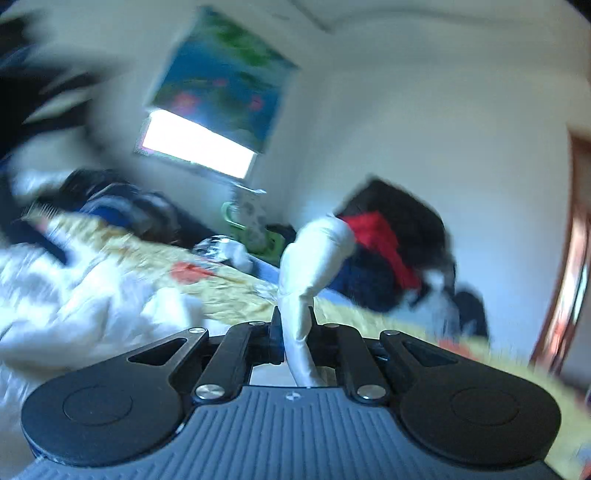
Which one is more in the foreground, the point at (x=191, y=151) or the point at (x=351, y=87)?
The point at (x=191, y=151).
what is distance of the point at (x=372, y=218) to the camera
1.47m.
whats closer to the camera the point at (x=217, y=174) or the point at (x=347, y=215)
The point at (x=347, y=215).
